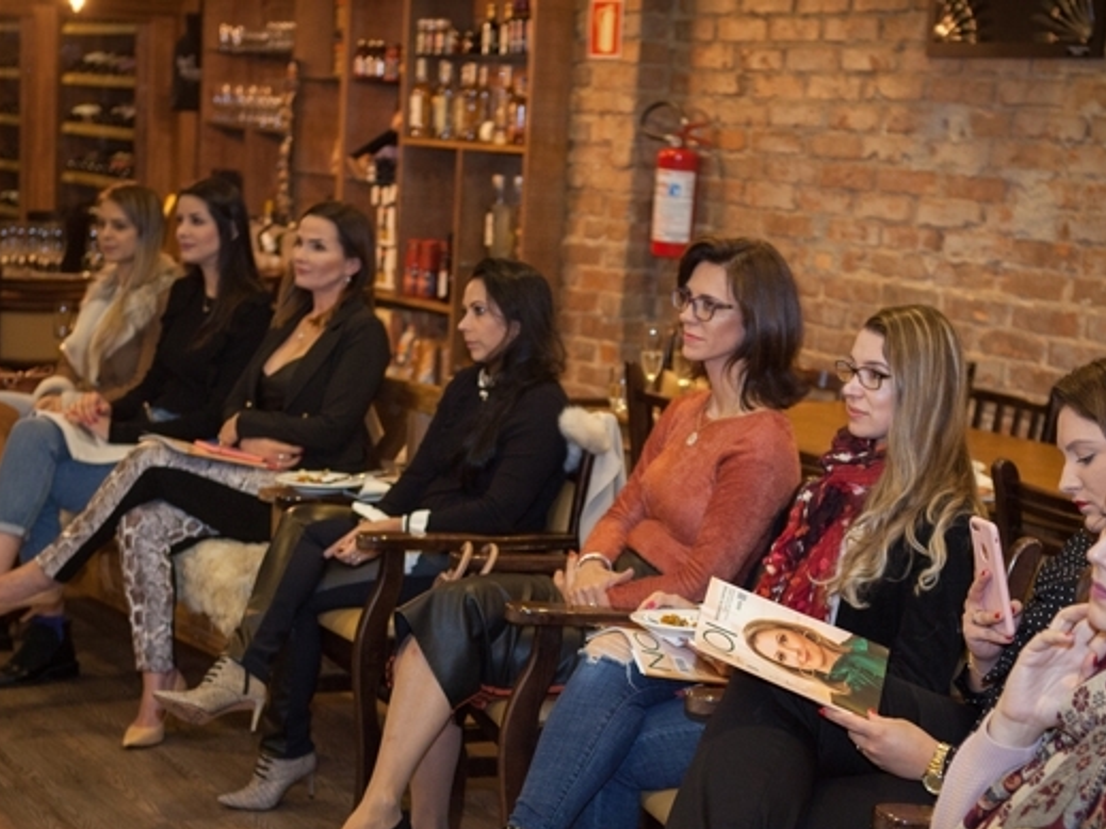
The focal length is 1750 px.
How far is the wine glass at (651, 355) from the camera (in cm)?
500.0
